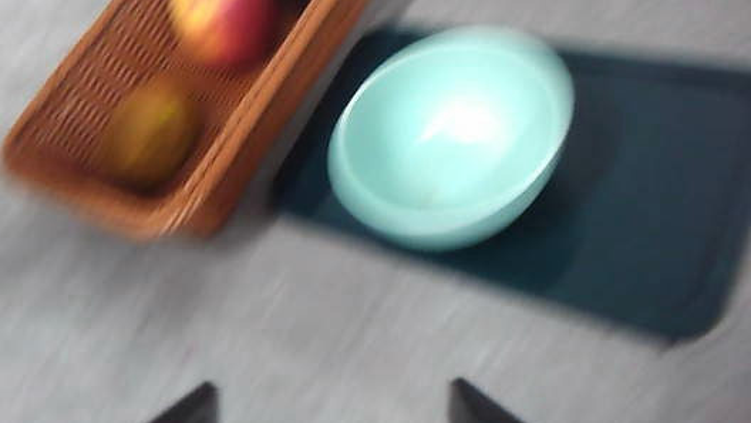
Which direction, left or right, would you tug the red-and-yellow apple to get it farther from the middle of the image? left
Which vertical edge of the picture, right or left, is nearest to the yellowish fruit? left
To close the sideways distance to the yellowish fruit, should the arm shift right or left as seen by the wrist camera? left
